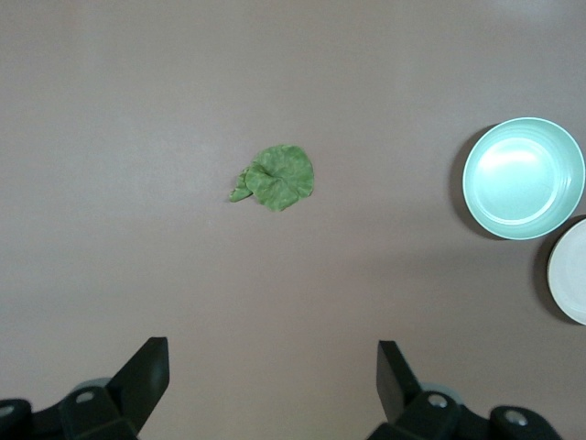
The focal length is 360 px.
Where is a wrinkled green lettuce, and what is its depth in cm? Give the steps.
Location: (277, 177)
Edge pixels: (245, 169), (313, 184)
Span in pixels = sqrt((313 - 245)**2 + (184 - 169)**2) = 70 px
Real span ~ 11.7 cm
Depth = focal length * real span / span in pixels = 360 * 11.7 / 70 = 60.2 cm
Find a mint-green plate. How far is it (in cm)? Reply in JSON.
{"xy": [523, 177], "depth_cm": 59.5}
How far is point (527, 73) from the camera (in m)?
0.581
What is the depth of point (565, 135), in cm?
56.6
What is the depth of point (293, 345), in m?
0.639
